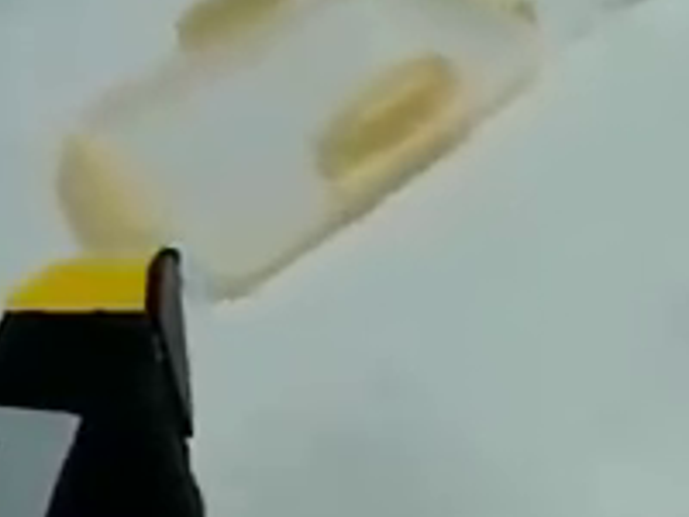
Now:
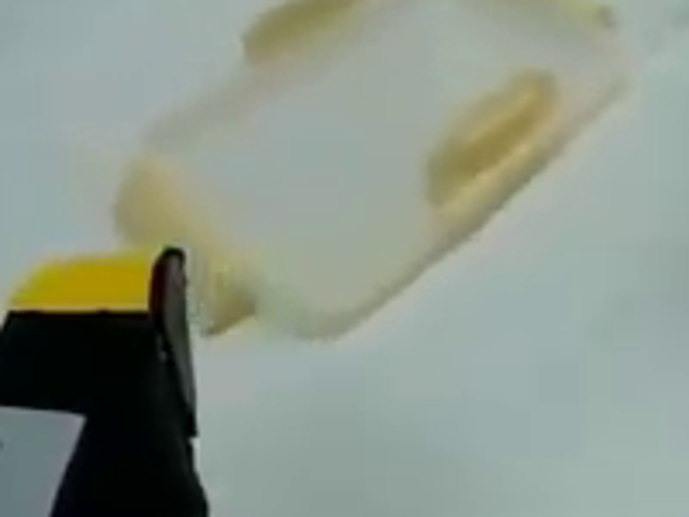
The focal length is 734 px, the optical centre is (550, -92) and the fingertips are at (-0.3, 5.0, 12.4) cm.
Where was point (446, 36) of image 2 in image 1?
[377, 26]
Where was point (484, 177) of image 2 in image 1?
[380, 156]
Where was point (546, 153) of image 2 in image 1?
[449, 137]
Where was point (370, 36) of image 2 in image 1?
[299, 26]
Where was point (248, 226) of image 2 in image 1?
[178, 198]
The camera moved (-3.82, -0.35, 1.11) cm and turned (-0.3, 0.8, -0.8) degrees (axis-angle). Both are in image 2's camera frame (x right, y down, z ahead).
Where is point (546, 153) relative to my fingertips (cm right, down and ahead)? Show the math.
Same point in image 1: (449, 137)
Lens distortion: small
With the camera's turn undone = (449, 137) rotated by (0.3, -0.8, 0.8) degrees = (436, 132)
Shift in x = 436 - 546 = -110 px
Pixels from centre = 436 - 550 = -114 px
Depth = (focal length * move right - pixels from centre * move ahead) / shift = (734 * (-3.82) - (-114) * 1.11) / (-110) = (-2803.88 - (-126.54)) / (-110) = -2677.34 / (-110) = 24.3 cm
Right of the camera ~ -0.1 cm
Down from the camera ~ 8.5 cm
Offset = (right, down, depth) - fingertips = (-0.1, 8.5, 24.3) - (-0.3, 5.0, 12.4) = (0.2, 3.5, 11.9) cm
Between the fingers? no
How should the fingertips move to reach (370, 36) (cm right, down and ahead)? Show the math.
Same point in image 1: (299, 26)
Lens distortion: large, but it has little effect on this depth
With the camera's turn undone = (299, 26) rotated by (0.3, -0.8, 0.8) degrees = (286, 19)
Shift in x = 286 - 370 = -84 px
Pixels from centre = 286 - 550 = -264 px
Depth = (focal length * move right - pixels from centre * move ahead) / shift = (734 * (-3.82) - (-264) * 1.11) / (-84) = (-2803.88 - (-293.04)) / (-84) = -2510.84 / (-84) = 29.9 cm
Right of the camera ~ -7.6 cm
Down from the camera ~ 5.4 cm
Offset = (right, down, depth) - fingertips = (-7.6, 5.4, 29.9) - (-0.3, 5.0, 12.4) = (-7.3, 0.4, 17.5) cm
Between the fingers? no
